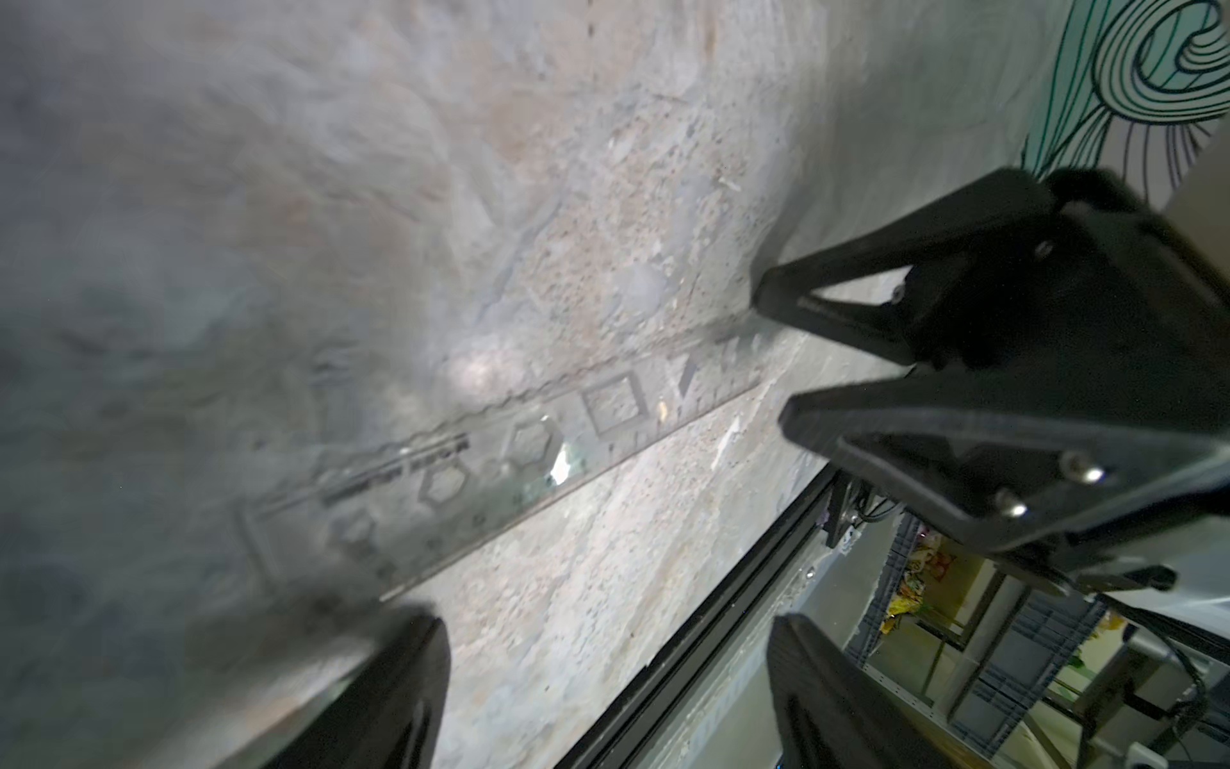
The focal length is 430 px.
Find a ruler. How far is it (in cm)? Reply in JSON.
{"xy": [373, 527], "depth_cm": 8.0}
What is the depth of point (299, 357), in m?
0.064
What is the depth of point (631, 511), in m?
0.139
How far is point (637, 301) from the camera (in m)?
0.110
